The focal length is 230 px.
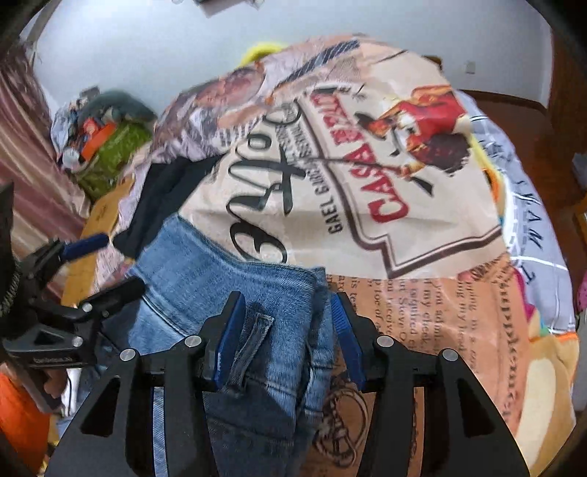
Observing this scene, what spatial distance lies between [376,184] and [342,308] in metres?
0.140

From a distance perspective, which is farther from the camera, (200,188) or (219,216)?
(200,188)

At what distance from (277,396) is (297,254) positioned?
13.6 cm

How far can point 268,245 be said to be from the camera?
0.216 meters

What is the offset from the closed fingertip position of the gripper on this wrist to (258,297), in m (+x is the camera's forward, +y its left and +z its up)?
(0.002, 0.018, 0.005)

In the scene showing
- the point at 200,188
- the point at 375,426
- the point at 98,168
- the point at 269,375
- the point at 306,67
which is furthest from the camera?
the point at 98,168

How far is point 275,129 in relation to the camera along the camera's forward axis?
0.249 m

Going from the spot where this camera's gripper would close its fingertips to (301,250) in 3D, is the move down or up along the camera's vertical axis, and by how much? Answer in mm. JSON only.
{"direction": "up", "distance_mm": 31}

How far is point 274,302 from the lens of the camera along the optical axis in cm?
12.8

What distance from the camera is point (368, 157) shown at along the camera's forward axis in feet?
0.708

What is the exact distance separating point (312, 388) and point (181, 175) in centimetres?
48.2

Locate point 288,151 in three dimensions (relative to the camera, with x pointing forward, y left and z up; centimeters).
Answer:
(22.9, -0.2, 9.9)

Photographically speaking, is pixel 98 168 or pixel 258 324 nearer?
pixel 258 324

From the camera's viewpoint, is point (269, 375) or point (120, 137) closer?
point (269, 375)

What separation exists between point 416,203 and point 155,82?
1.621 m

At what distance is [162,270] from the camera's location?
0.149 m

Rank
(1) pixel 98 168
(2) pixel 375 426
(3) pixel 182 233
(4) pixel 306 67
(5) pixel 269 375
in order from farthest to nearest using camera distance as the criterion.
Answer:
(1) pixel 98 168
(4) pixel 306 67
(3) pixel 182 233
(5) pixel 269 375
(2) pixel 375 426

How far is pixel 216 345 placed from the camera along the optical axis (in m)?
0.075

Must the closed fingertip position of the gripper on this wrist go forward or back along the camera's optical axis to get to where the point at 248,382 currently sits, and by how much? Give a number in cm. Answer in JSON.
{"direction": "back", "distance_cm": 3.2}

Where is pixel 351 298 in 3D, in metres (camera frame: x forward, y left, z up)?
(0.184, -0.055, -0.047)

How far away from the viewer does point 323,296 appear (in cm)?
13.6

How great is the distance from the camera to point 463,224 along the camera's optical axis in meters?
0.172

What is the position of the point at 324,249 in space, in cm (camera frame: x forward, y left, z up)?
(20.4, -3.4, -0.5)

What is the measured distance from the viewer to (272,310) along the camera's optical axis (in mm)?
124

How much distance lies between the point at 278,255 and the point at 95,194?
1869 mm

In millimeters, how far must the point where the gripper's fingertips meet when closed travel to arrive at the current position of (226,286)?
42

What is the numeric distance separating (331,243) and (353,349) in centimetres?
13.3
